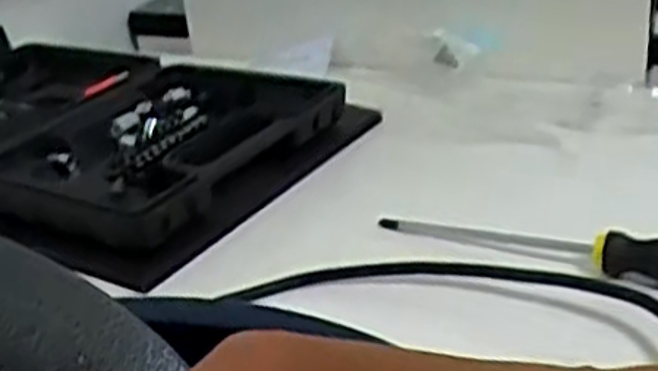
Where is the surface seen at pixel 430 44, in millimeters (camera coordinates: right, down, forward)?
(74, -104, 694)

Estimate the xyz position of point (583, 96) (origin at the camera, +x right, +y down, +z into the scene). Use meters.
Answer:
(0.166, -0.058, 0.620)

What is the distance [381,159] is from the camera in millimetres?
707

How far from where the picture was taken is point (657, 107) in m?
0.597

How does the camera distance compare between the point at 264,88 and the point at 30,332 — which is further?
the point at 264,88

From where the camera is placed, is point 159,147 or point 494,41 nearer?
point 159,147

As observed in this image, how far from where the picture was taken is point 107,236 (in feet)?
1.684

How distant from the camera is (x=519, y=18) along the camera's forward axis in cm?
69.2

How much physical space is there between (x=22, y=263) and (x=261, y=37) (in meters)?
0.559

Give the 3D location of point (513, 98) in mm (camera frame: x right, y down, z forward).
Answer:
(123, -57, 629)

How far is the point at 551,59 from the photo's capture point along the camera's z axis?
0.749 meters

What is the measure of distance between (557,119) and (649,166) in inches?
2.74

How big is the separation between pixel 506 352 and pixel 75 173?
0.977 feet

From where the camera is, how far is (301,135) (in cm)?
59.6

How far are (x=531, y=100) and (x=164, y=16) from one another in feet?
1.612

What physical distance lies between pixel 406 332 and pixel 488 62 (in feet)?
0.988

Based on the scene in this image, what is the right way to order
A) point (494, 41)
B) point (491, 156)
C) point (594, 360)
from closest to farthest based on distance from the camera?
point (594, 360) < point (491, 156) < point (494, 41)

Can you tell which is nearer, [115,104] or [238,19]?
[115,104]

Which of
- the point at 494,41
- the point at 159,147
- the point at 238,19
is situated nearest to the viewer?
the point at 159,147

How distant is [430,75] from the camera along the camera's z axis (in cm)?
71.0

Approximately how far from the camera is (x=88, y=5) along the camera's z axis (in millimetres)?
916

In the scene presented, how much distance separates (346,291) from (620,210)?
0.289 meters

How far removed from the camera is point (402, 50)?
0.721 m
